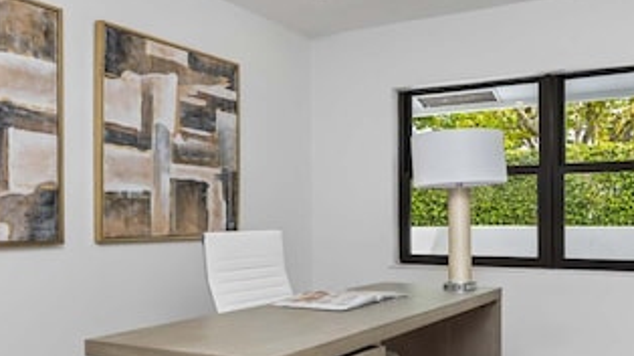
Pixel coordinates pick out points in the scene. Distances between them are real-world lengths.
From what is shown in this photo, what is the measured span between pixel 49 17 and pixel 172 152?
85cm

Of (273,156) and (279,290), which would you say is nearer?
(279,290)

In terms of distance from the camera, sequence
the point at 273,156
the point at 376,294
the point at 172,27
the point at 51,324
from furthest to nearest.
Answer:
the point at 273,156
the point at 172,27
the point at 51,324
the point at 376,294

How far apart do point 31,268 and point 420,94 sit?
2586 mm

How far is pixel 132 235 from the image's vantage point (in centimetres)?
327

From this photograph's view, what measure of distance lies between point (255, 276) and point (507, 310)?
1658mm

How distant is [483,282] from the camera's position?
381cm

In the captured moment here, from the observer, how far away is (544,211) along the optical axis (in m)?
3.70

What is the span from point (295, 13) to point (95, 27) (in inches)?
51.6

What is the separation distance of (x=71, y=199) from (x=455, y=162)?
174 cm

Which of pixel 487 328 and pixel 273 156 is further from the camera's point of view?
pixel 273 156

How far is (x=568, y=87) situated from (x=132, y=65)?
2.43 metres

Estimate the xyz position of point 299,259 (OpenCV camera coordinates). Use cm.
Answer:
(-11, 57, 441)

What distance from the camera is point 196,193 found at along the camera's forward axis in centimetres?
361

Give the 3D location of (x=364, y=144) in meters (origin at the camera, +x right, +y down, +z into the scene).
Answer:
(0.34, -0.22, 4.35)

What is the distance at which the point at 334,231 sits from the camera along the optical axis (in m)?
4.44

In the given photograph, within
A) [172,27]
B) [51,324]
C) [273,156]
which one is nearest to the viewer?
[51,324]

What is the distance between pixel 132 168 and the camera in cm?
328

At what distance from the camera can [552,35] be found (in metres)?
3.63

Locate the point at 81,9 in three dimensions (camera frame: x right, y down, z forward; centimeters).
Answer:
(-106, -76, 314)

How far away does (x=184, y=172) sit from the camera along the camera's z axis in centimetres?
354

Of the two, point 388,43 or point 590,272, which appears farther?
point 388,43

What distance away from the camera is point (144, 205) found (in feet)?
10.9
